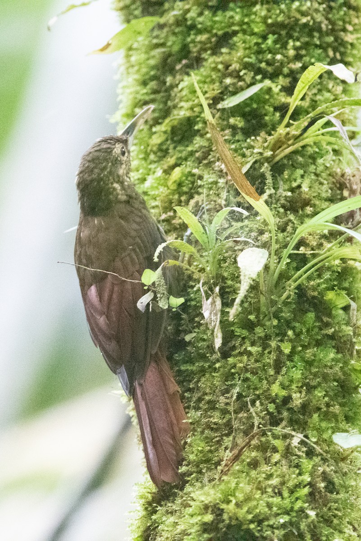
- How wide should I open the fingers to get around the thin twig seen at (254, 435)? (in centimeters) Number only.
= 0.2
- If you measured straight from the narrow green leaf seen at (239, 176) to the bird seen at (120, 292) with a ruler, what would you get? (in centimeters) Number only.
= 10.1
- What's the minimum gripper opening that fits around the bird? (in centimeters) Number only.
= 5.6
